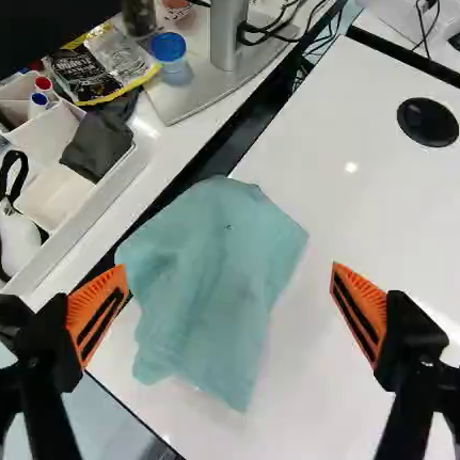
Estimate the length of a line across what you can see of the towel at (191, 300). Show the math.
Real size ~ 19.8 cm
Opposite edges: (163, 378), (236, 179)
Apparent size = sqrt((236 - 163)**2 + (378 - 179)**2) = 212 px
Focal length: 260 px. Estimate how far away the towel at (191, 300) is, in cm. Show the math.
Distance = focal length * real size / apparent size = 260 * 19.8 / 212 = 24.3 cm
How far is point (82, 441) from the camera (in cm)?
80.3
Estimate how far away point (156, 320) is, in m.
0.216
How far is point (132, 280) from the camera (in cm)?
23.8
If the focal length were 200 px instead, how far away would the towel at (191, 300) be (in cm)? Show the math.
Distance = focal length * real size / apparent size = 200 * 19.8 / 212 = 18.7 cm
